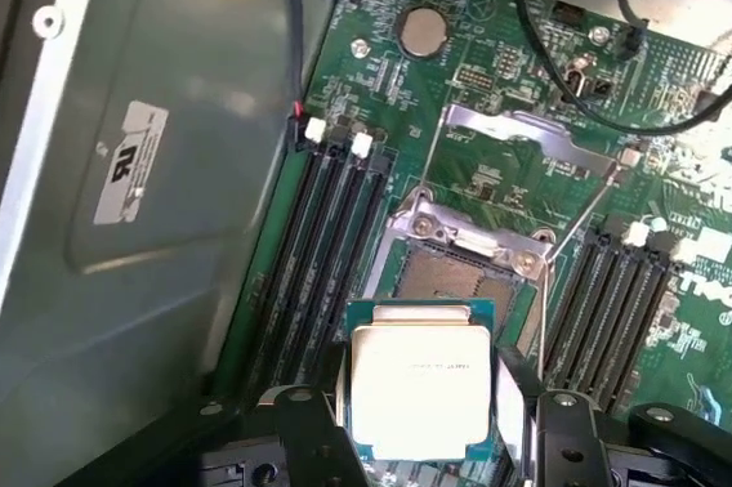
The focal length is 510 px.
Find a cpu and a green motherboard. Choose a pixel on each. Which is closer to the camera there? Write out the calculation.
Cpu: pixel (423, 384), depth ≈ 13.6 cm
Green motherboard: pixel (513, 57), depth ≈ 21.7 cm
Depths: 13.6 < 21.7
Closer to the camera: cpu
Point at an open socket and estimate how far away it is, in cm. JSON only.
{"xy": [456, 272], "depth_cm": 21.9}
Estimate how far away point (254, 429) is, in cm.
10.1
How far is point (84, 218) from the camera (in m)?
0.112
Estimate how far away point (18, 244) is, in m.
0.081
